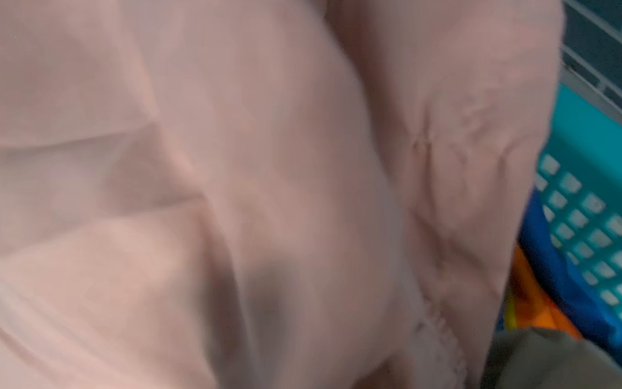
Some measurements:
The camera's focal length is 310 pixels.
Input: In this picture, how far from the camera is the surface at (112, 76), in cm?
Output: Close to 8 centimetres.
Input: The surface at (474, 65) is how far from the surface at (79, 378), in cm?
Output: My estimate is 14 centimetres.
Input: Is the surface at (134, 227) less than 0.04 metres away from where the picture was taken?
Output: no
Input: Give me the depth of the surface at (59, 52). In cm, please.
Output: The depth is 9 centimetres.
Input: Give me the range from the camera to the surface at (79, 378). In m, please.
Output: Estimated at 0.10 metres.
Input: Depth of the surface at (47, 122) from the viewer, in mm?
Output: 89 millimetres, roughly.
